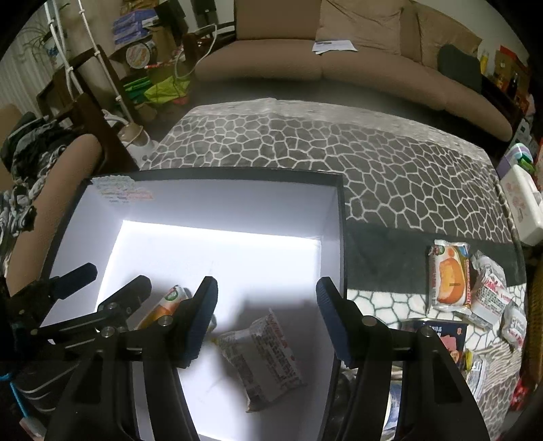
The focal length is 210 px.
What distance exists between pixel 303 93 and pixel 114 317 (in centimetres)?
99.8

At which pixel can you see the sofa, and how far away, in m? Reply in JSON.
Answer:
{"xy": [339, 64], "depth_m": 0.654}

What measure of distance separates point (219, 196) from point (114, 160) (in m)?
0.803

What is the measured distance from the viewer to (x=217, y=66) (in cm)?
76.1

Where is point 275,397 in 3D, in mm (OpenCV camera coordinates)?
(8, 155, 140)

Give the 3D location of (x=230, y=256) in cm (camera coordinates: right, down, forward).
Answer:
(-4.5, 4.0, 25.5)

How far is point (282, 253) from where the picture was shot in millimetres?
251

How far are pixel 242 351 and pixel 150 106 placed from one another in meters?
1.622

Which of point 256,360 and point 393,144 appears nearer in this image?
point 256,360

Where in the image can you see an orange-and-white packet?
(449, 276)

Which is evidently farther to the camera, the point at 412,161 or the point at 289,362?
the point at 412,161

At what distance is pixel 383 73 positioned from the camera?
607 millimetres

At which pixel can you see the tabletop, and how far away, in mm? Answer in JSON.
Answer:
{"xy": [390, 176], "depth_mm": 297}

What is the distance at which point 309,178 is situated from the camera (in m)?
0.165

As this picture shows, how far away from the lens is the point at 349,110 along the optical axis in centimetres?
40.0

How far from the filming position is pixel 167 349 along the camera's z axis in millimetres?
60

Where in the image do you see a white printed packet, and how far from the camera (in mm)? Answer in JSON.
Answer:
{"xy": [263, 359], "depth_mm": 160}

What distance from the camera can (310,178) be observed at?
16.4 cm

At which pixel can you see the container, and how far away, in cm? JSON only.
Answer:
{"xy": [338, 236], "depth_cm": 13.9}

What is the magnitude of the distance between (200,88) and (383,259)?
3.602 feet

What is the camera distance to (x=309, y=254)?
246 mm

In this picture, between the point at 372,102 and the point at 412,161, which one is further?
the point at 372,102

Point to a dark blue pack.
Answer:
(445,333)
